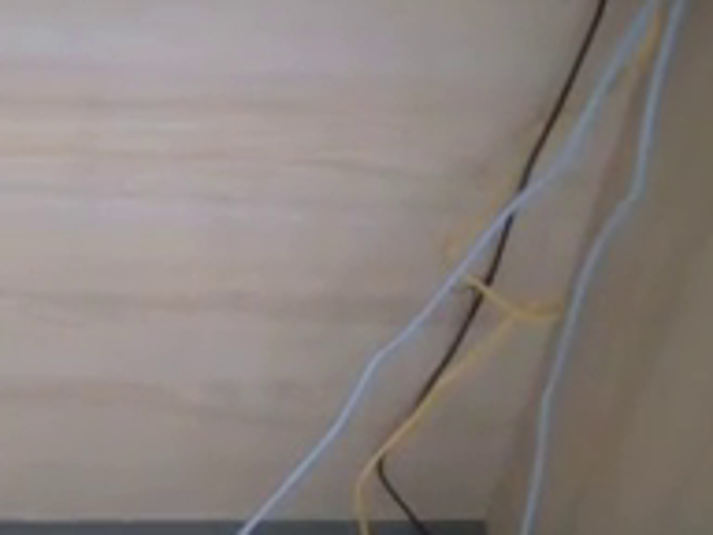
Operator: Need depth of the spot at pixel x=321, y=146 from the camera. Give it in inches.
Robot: Approximately 37.6 in
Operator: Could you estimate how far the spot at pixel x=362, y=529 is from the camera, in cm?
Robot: Approximately 123.6 cm
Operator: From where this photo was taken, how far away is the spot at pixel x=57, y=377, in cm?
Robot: Approximately 108.4 cm
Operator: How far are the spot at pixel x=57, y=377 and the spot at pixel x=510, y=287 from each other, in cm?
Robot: Approximately 39.9 cm
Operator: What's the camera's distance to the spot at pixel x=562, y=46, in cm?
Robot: Approximately 91.6 cm
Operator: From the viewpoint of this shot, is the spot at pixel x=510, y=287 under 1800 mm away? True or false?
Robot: True
